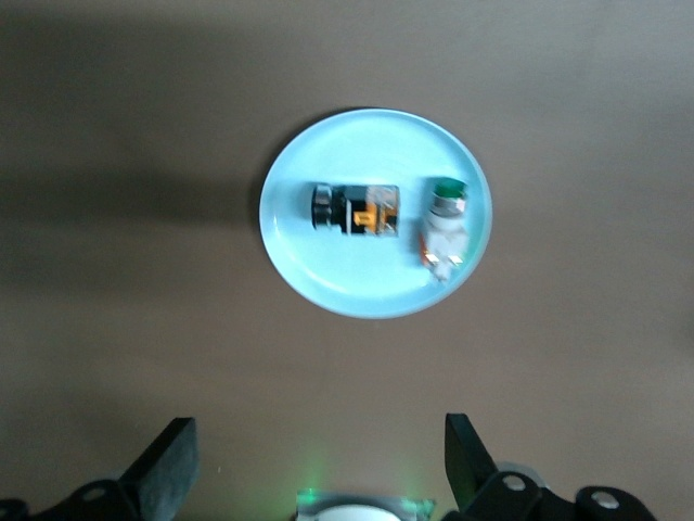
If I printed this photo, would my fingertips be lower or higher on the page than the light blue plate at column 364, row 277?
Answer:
lower
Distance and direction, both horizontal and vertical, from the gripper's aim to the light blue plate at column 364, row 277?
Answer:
0.9 in to the right / 1.2 in up
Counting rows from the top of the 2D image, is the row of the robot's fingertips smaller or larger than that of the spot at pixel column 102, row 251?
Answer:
larger
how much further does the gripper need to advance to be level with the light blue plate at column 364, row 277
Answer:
8.8 in
